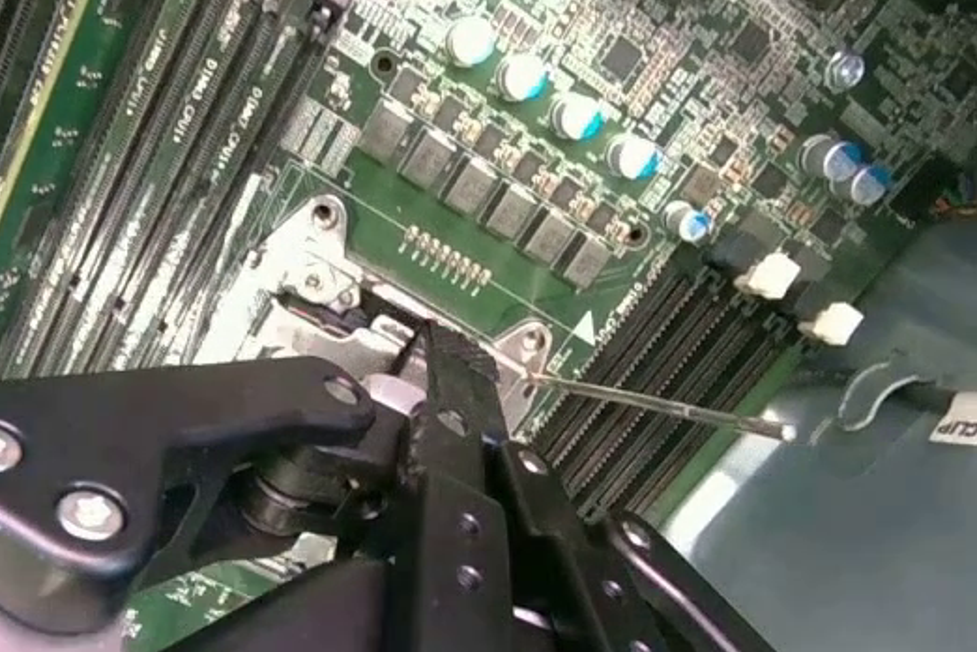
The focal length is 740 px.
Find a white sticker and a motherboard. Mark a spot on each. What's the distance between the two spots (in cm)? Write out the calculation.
White sticker: pixel (964, 426), depth ≈ 14.4 cm
Motherboard: pixel (644, 177), depth ≈ 16.2 cm
Difference across the image ≈ 7.9 cm
Depth difference = 16.2 - 14.4 = 1.8 cm
Total distance = √(difference across the image² + depth difference²) = √(7.9² + 1.8²) = 8.1 cm
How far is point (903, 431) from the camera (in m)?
0.16
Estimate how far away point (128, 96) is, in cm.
14.7
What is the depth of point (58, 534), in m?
0.07
